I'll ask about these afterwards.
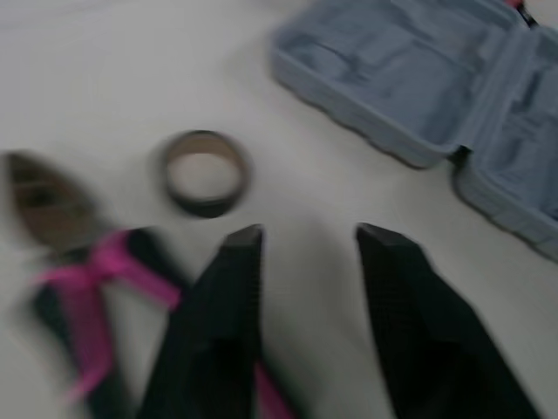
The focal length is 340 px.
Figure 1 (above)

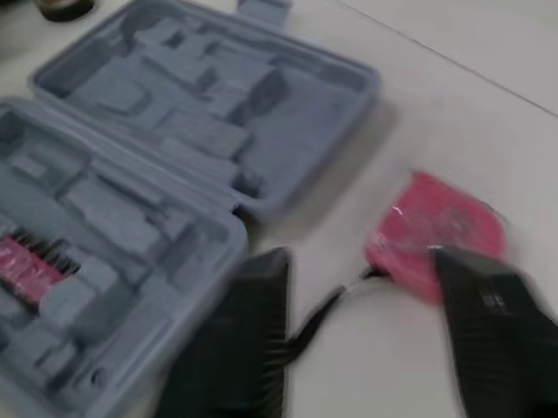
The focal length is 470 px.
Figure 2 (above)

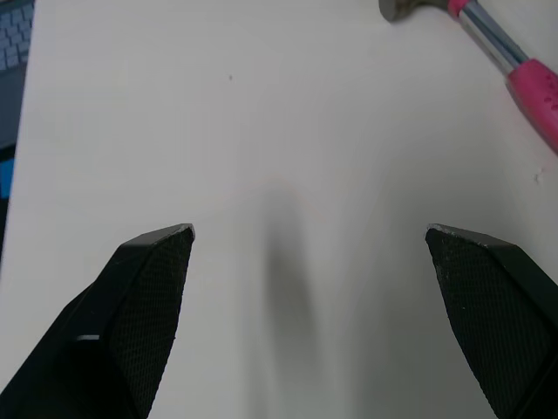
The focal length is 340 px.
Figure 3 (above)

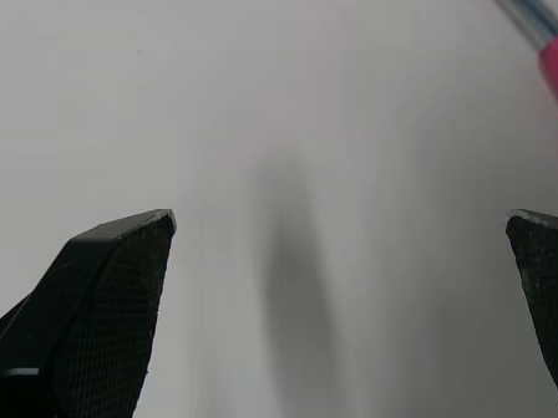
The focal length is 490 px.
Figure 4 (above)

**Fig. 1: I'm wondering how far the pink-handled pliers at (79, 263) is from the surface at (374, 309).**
Roughly 10.5 cm in a straight line.

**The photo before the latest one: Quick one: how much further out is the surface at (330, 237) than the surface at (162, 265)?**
Roughly 7.0 cm farther from the camera.

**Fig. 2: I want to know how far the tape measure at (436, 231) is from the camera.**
It's roughly 22.7 cm from the lens.

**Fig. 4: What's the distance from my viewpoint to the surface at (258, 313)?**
I'd estimate 14.1 cm.

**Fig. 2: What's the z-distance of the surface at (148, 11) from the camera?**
Looks like 36.5 cm.

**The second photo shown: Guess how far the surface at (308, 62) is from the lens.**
The depth is 31.1 cm.

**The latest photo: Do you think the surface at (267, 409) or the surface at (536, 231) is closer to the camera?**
The surface at (536, 231) is in front.

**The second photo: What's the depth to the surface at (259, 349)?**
About 6.4 cm from the camera.

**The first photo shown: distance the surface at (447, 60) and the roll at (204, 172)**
Roughly 18.4 cm in a straight line.

